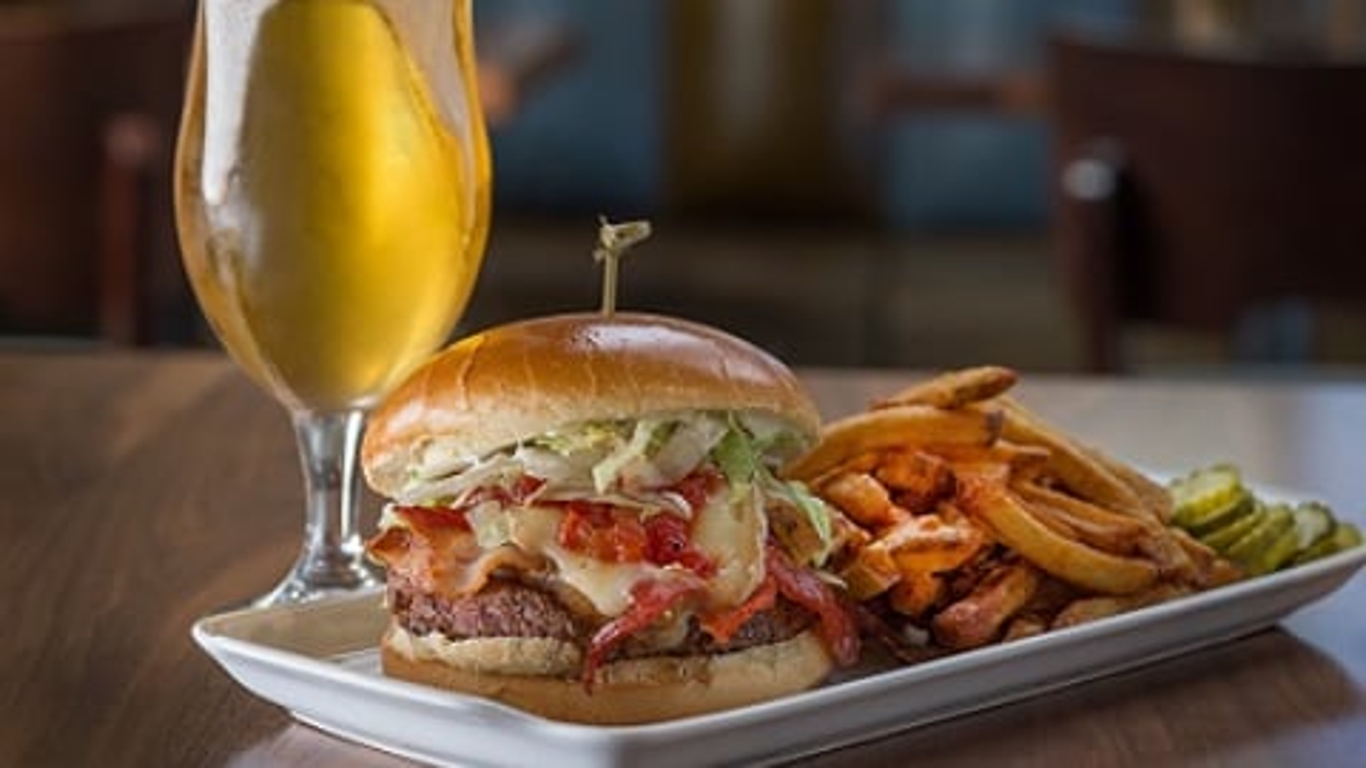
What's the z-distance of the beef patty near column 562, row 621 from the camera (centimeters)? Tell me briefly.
The z-distance from the camera to the beef patty near column 562, row 621 is 114.4 cm.
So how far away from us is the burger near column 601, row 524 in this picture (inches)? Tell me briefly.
The range from the camera to the burger near column 601, row 524 is 45.8 in.
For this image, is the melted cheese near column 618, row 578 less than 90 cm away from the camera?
No
